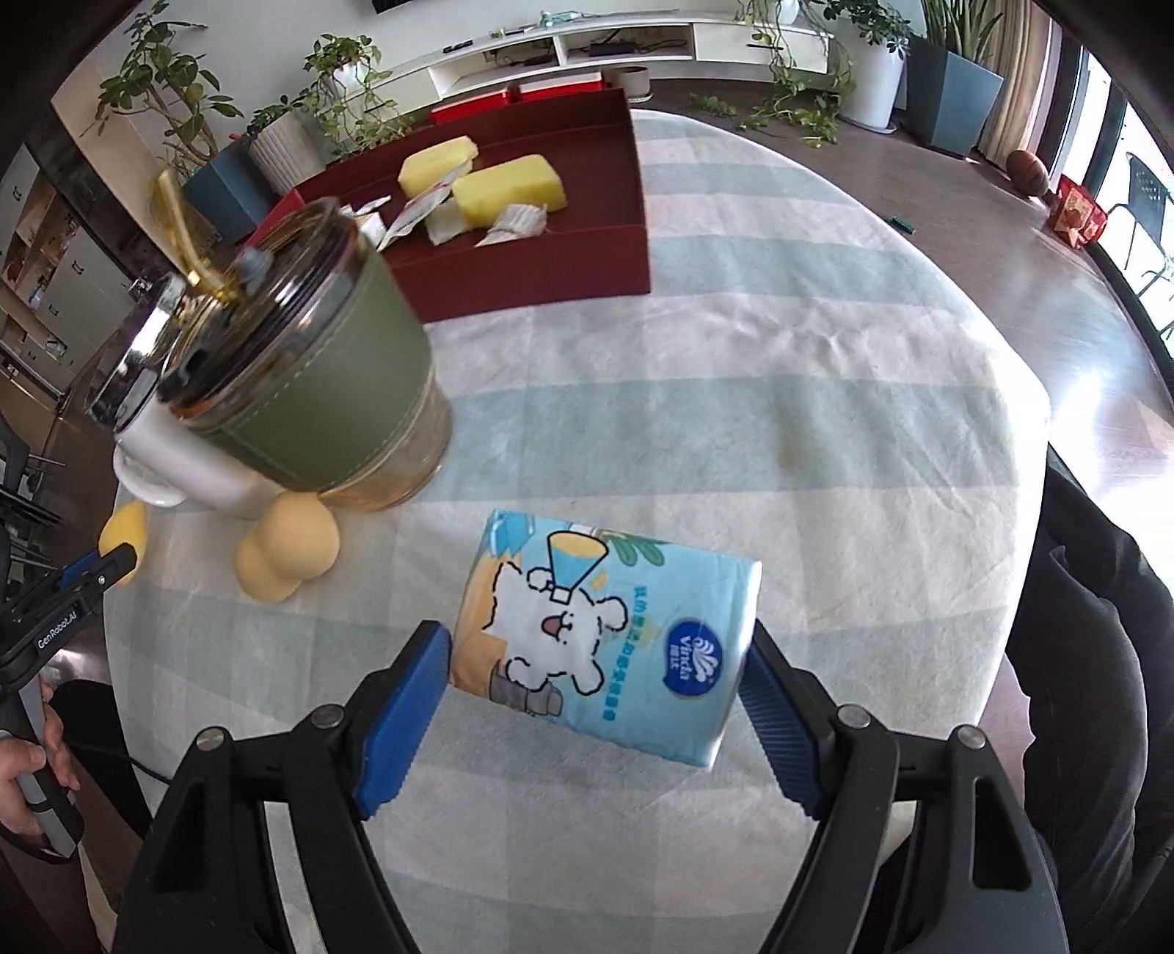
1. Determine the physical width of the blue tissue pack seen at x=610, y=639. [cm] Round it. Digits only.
5
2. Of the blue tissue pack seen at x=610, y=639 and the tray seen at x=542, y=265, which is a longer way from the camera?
tray
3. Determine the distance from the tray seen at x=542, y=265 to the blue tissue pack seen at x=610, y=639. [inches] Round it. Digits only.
7
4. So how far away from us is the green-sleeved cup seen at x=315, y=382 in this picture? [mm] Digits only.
103
